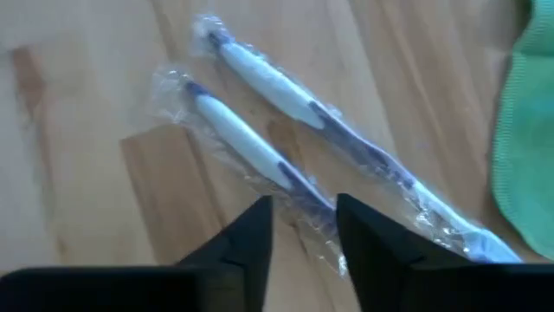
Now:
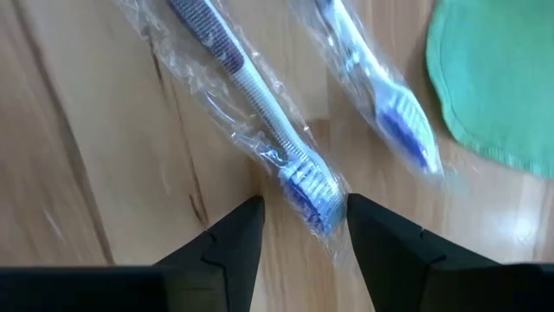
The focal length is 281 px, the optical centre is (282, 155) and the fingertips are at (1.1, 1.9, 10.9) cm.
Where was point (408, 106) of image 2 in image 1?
[495, 248]
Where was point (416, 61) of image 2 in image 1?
[485, 205]
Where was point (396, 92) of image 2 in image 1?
[480, 237]
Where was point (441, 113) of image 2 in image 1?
[525, 242]
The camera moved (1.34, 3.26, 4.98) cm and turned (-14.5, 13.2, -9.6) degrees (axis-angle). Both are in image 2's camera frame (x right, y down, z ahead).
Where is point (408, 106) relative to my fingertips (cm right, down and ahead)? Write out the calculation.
Match in image 1: (495, 248)
Lens distortion: small
Corrected for the turn = (495, 248) rotated by (14.5, -13.2, 9.6) degrees = (389, 190)
Parallax in y = 190 - 106 = 84 px
Pixels from centre = 190 - 155 = 35 px
Depth = (focal length × move down - pixels from centre × move ahead) / parallax = (281 × 3.26 - 35 × 4.98) / 84 = (916.06 - 174.3) / 84 = 741.76 / 84 = 8.8 cm
Right of the camera = (x - centre x) × depth / focal length = (408 - 282) × 8.8 / 281 = 3.9 cm
Down from the camera = (y - centre y) × depth / focal length = (106 - 155) × 8.8 / 281 = -1.5 cm
From the fingertips = (right, down, depth) - fingertips = (3.9, -1.5, 8.8) - (1.1, 1.9, 10.9) = (2.8, -3.4, -2.1) cm
Between the fingers? no
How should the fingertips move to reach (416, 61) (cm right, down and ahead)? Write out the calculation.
Match in image 1: (485, 205)
Lens distortion: small
Corrected for the turn = (485, 205) rotated by (14.5, -13.2, 9.6) degrees = (392, 155)
Parallax in y = 155 - 61 = 94 px
Pixels from centre = 155 - 155 = 0 px
Depth = (focal length × move down - pixels from centre × move ahead) / parallax = (281 × 3.26 - 0 × 4.98) / 94 = (916.06 - 0) / 94 = 916.06 / 94 = 9.7 cm
Right of the camera = (x - centre x) × depth / focal length = (416 - 282) × 9.7 / 281 = 4.6 cm
Down from the camera = (y - centre y) × depth / focal length = (61 - 155) × 9.7 / 281 = -3.2 cm
From the fingertips = (right, down, depth) - fingertips = (4.6, -3.2, 9.7) - (1.1, 1.9, 10.9) = (3.5, -5.1, -1.2) cm
Between the fingers? no
